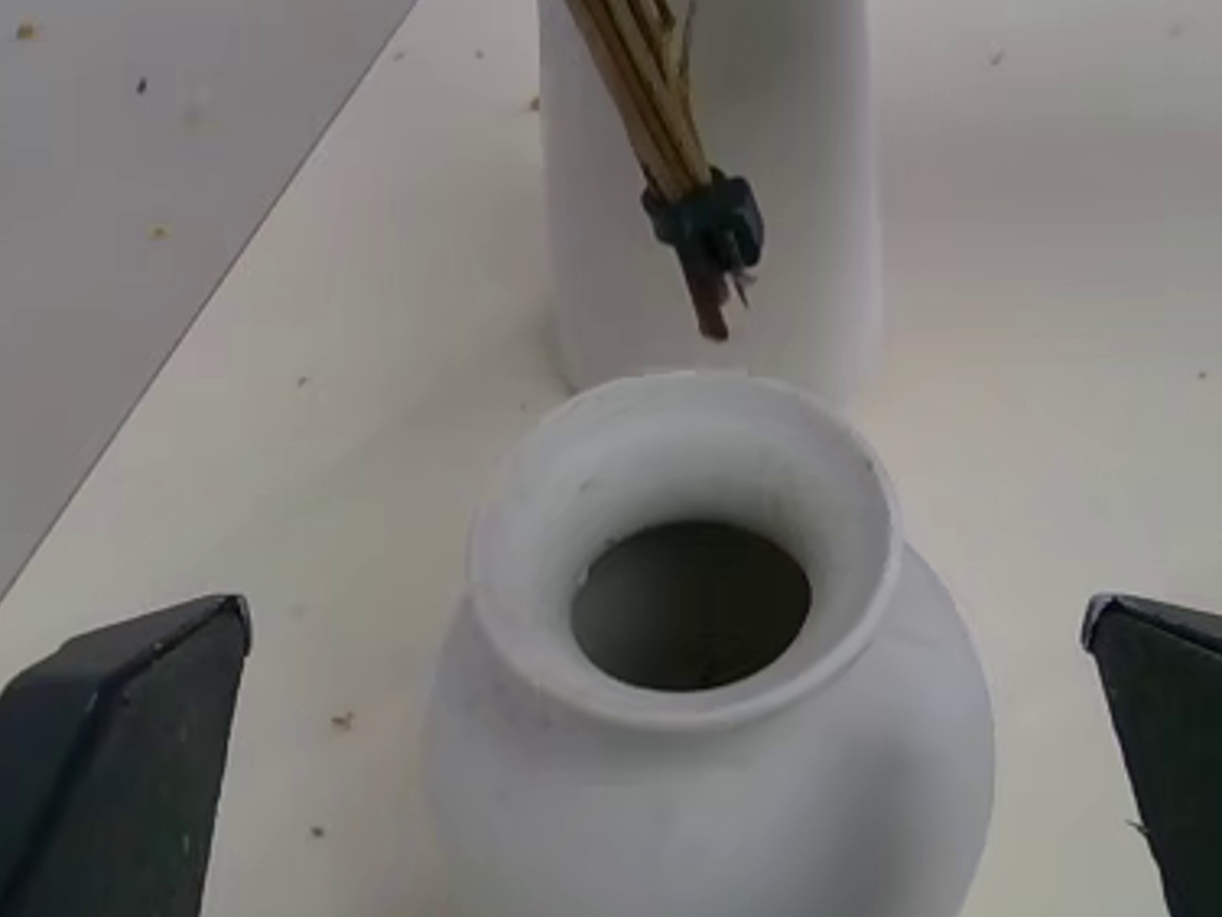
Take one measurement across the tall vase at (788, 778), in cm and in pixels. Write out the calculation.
True span ≈ 6.7 cm
Endpoints: (432, 689), (987, 828)
Apparent span = √((987 − 432)² + (828 − 689)²) = 572 px
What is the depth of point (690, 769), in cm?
12.7
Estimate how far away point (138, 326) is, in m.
0.36
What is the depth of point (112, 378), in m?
0.35
